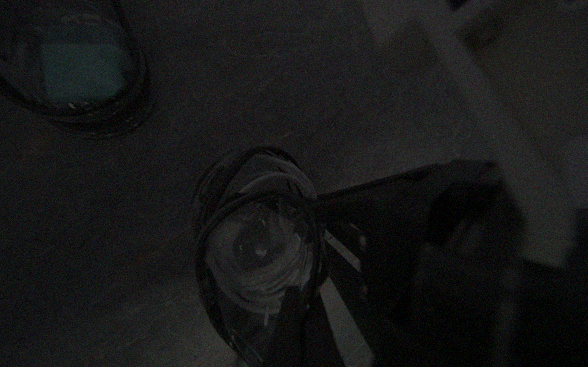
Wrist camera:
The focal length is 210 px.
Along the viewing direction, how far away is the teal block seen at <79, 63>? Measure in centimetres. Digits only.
12.7
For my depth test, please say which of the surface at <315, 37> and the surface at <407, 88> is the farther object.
surface at <407, 88>
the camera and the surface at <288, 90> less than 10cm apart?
No
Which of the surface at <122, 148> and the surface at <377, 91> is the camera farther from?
surface at <377, 91>
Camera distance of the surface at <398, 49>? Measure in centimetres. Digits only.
6.4
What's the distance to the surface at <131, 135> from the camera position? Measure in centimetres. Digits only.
16.0
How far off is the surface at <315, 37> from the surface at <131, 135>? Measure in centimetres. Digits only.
20.8
